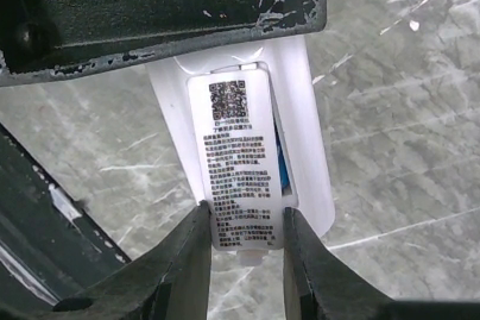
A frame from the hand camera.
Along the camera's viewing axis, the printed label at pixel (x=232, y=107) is 5.4 in out.
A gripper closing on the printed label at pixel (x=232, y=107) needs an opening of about 0.9 in.
